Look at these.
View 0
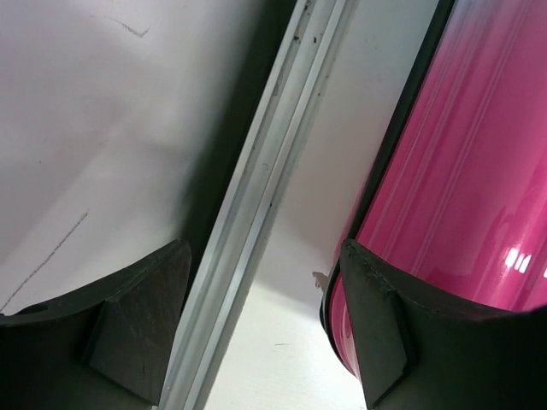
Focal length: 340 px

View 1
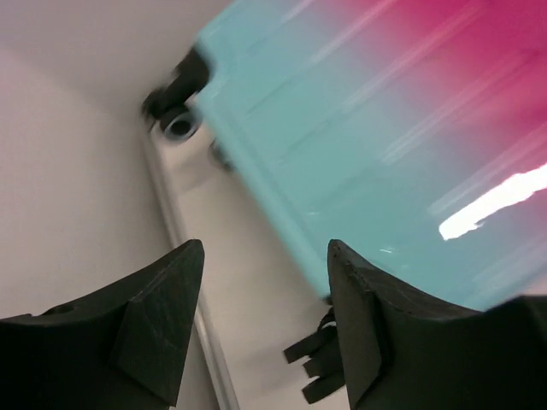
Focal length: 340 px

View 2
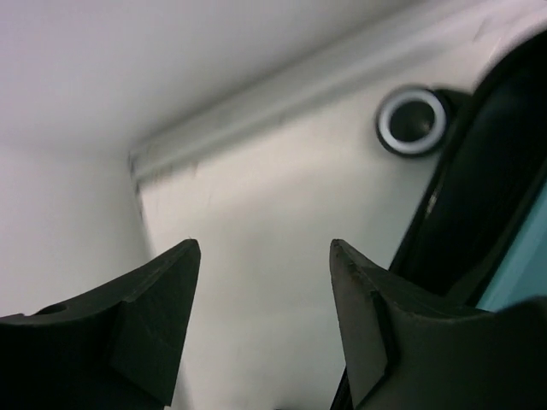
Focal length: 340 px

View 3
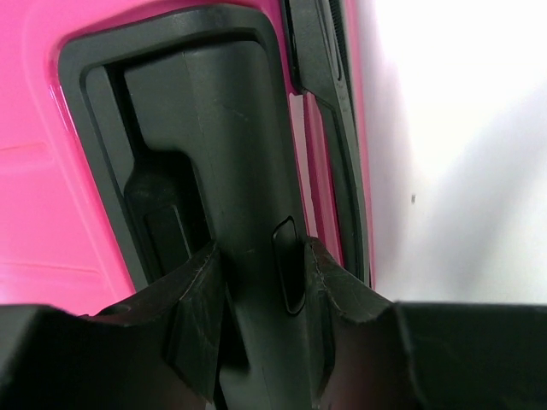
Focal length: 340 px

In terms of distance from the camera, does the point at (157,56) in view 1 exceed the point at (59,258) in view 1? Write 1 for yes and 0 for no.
1
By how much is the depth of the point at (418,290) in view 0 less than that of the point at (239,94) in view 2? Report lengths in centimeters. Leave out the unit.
28.8
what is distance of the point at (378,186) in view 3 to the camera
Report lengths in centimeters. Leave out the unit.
31.2
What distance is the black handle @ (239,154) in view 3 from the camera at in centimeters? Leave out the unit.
11.9
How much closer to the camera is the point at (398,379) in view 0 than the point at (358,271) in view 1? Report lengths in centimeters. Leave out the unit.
2.3
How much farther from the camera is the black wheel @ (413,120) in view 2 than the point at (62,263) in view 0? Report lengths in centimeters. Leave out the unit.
9.0
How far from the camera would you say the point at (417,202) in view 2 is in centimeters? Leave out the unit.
29.1
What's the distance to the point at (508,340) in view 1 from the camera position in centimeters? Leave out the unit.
3.7
